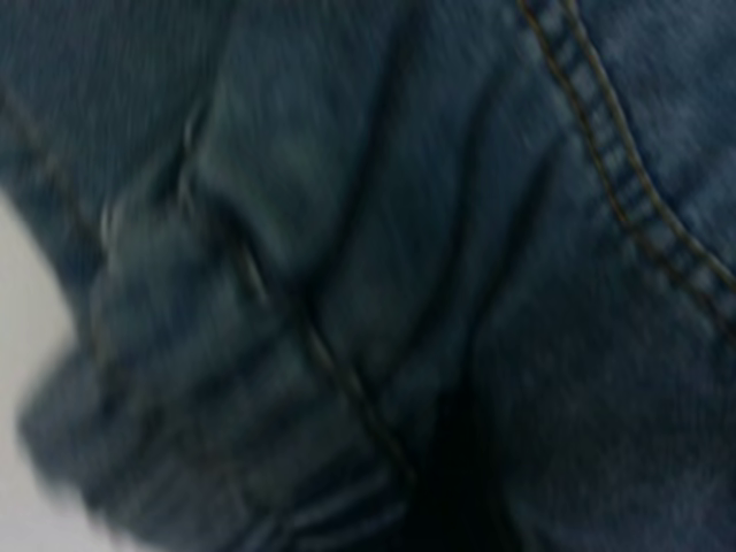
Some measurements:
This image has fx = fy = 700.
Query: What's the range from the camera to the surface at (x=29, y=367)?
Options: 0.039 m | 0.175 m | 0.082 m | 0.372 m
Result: 0.175 m
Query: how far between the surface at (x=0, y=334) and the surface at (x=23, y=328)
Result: 0.006 m
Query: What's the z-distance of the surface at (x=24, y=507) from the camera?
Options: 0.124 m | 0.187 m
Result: 0.187 m
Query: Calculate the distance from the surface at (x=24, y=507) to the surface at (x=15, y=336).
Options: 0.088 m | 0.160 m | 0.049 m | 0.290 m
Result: 0.049 m
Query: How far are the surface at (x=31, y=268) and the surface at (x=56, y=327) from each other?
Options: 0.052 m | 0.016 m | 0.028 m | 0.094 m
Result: 0.016 m
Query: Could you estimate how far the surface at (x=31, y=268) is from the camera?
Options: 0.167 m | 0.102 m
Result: 0.167 m
